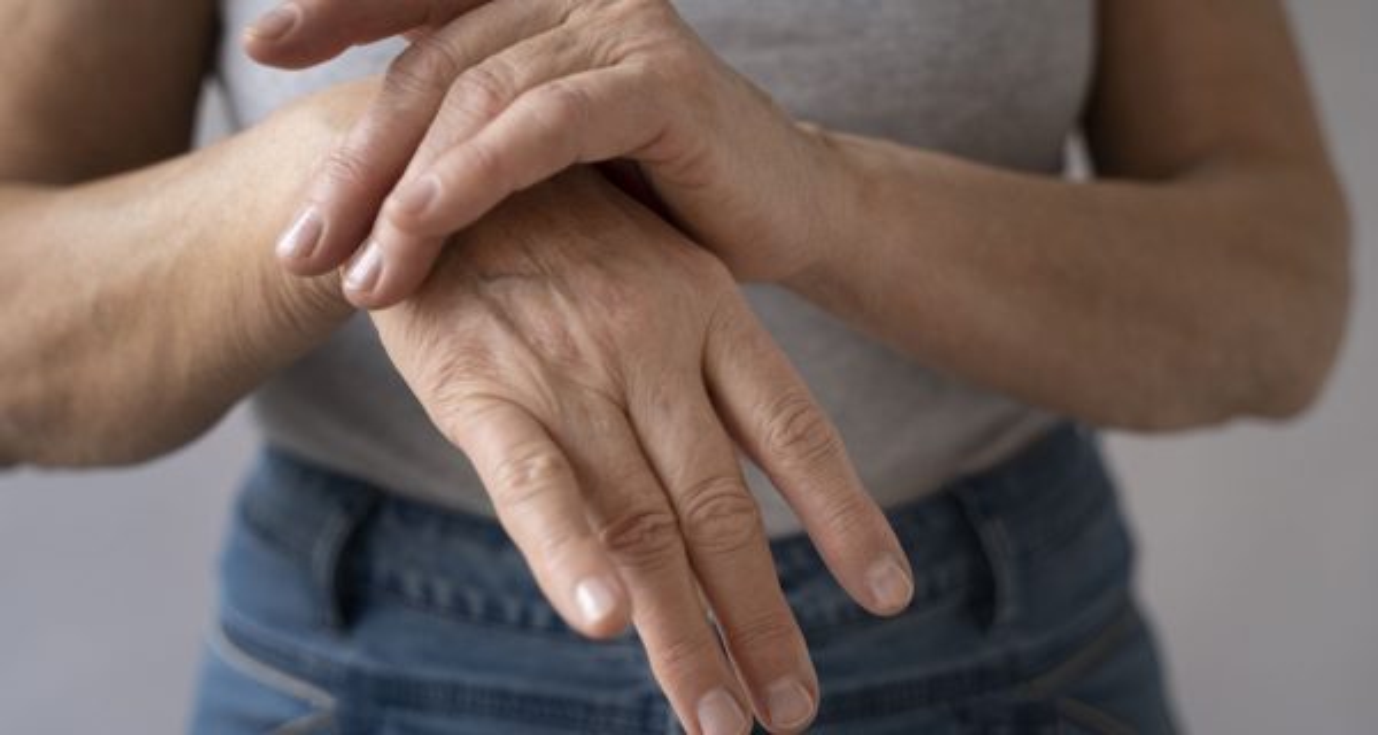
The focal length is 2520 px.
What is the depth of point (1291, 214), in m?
1.01
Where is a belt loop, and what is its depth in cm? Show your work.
Pixel: (993, 554)
Edges: (977, 485), (1009, 623)
Size in pixels = sqrt((1009 - 977)^2 + (623 - 485)^2) = 142 px
True size ≈ 5.4 cm
Distance = focal length * true size / size in pixels = 2520 * 5.4 / 142 = 95.8 cm
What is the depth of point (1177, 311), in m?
0.97
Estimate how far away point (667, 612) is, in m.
0.75
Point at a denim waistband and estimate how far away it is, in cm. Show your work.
Pixel: (439, 575)
Edges: (260, 534), (1108, 499)
Size in pixels = sqrt((1108 - 260)^2 + (534 - 499)^2) = 849 px
True size ≈ 32.2 cm
Distance = focal length * true size / size in pixels = 2520 * 32.2 / 849 = 95.6 cm
